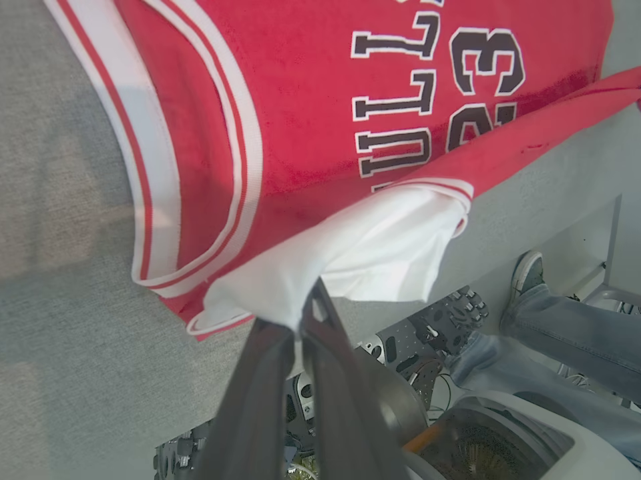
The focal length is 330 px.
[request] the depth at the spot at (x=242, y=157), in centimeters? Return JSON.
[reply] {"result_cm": 17.7}
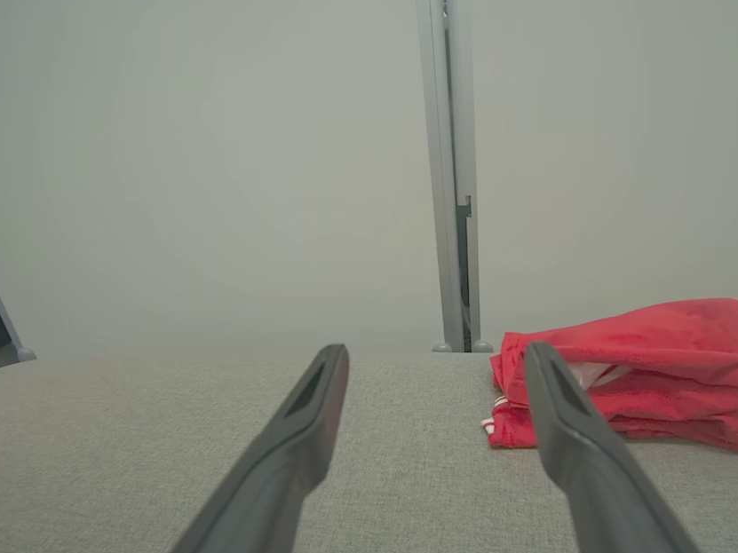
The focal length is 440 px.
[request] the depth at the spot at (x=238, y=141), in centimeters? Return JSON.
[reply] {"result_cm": 76.8}
